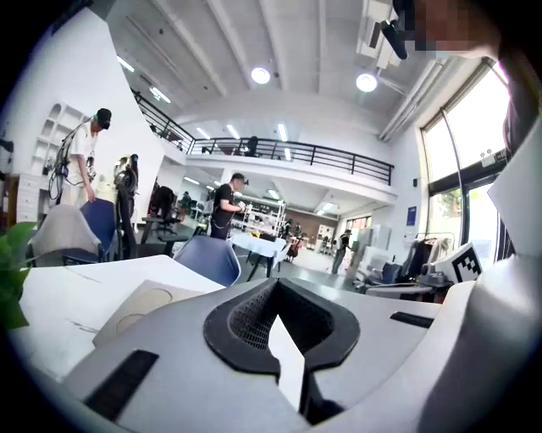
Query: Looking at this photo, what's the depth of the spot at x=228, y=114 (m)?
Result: 4.29
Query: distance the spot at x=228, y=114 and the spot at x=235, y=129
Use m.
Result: 0.87
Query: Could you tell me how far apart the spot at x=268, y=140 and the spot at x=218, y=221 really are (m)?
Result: 3.29
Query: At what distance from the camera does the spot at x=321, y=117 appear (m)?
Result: 3.57
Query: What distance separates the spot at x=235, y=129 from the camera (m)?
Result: 5.13
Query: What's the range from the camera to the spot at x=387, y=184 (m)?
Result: 3.04
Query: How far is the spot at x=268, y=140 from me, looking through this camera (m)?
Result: 3.74
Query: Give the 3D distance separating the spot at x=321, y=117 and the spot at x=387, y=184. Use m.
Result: 3.04
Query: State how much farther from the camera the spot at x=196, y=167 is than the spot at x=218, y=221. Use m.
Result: 2.46
